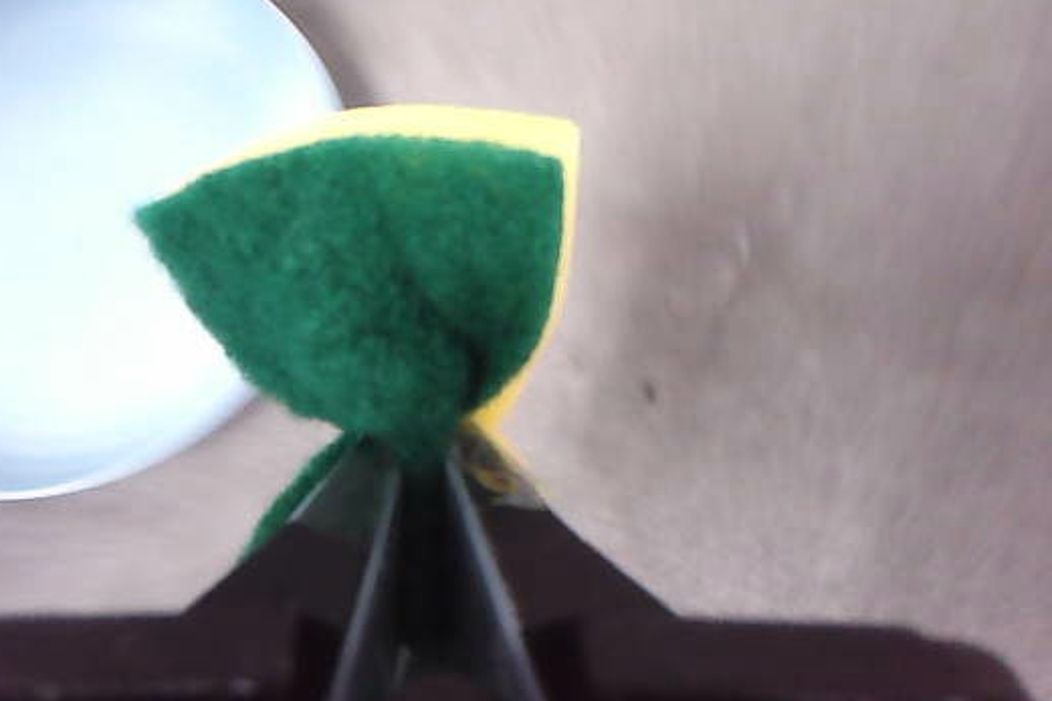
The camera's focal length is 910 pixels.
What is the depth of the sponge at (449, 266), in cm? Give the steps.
Actual size ≈ 5.5 cm
Edge pixels: (229, 354), (571, 219)
Size in the image = √((571 − 229)² + (354 − 219)²) = 368 px
Depth = focal length × actual size / size in the image = 910 × 5.5 / 368 = 13.6 cm
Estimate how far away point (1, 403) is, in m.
0.308
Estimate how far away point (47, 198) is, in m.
0.329
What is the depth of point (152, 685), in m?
0.053
